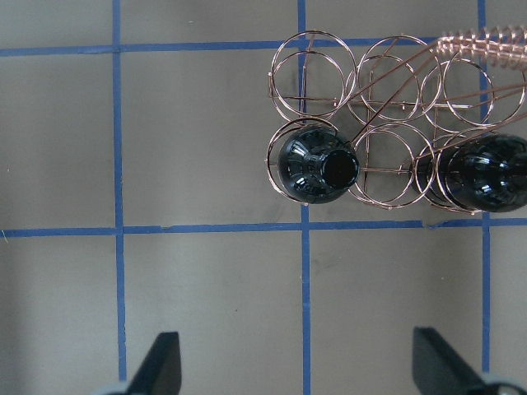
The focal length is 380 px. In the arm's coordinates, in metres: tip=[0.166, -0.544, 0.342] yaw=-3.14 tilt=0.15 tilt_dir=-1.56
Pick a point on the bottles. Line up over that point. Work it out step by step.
Bottles: at (317, 164)
Spot straight below the gripper: (276, 252)
Offset right in the image ≈ 0.023 m
Offset up in the image ≈ 0.083 m
Image right, in the arm's axes = (cos(yaw), sin(yaw)) = (cos(-3.14), sin(-3.14)) = (-1.000, -0.002)
Image up, in the arm's axes = (-sin(yaw), cos(yaw)) = (0.002, -1.000)
Move = offset right · image right + offset up · image up = 0.023 · (-1.000, -0.002) + 0.083 · (0.002, -1.000) = (-0.023, -0.083) m
Goal = tip + move = (0.166, -0.544) + (-0.023, -0.083) = (0.143, -0.627) m
Distance to move = √((-0.023)² + (-0.083)²) = 0.086 m
Lined up before moving (within 0.02 m)? 0.086 ≥ 0.02, so no
